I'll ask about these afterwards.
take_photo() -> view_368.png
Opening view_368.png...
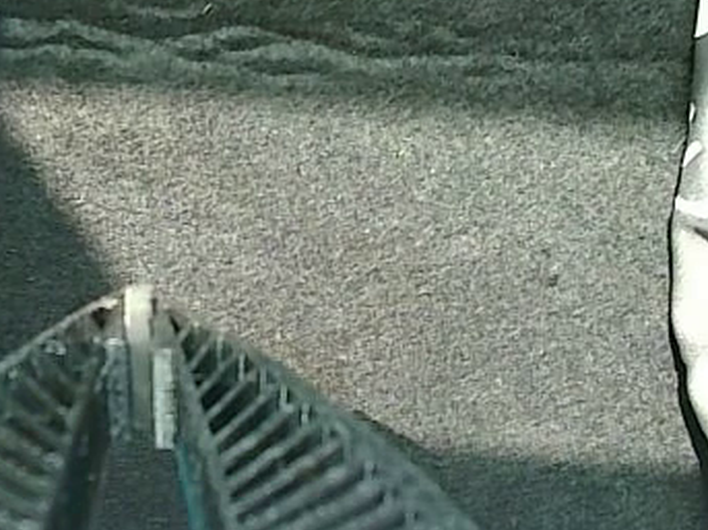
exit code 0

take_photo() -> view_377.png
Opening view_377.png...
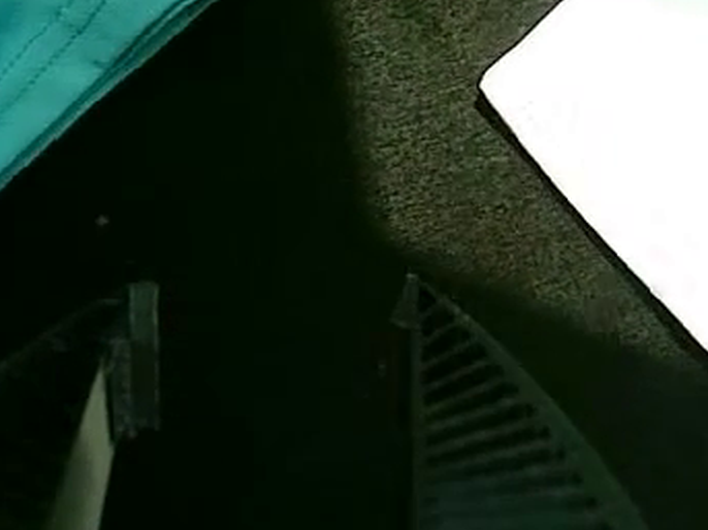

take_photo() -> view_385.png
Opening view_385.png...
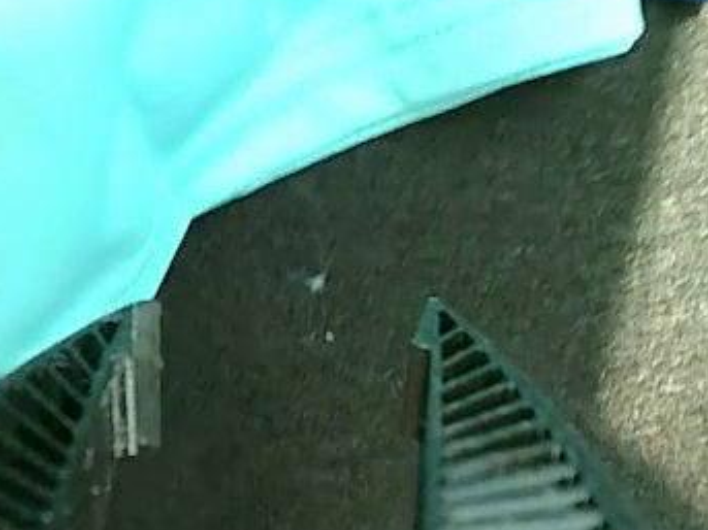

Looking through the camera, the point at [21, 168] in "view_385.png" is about 14.1 cm away.
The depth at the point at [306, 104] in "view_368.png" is 23.1 cm.
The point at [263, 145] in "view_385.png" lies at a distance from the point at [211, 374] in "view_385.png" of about 5.7 cm.
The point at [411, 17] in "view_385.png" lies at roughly 16.6 cm from the camera.
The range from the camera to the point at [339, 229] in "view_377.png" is 24.5 cm.
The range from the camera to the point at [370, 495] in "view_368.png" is 9.8 cm.
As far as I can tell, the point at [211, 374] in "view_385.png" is 20.1 cm from the camera.
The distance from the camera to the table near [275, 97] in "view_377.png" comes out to 23.2 cm.
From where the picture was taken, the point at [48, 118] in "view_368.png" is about 22.5 cm away.
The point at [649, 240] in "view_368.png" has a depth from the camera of 24.9 cm.
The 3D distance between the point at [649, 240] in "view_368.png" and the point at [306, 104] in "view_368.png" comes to 9.3 cm.
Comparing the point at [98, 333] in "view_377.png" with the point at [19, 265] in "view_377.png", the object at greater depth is the point at [19, 265] in "view_377.png".
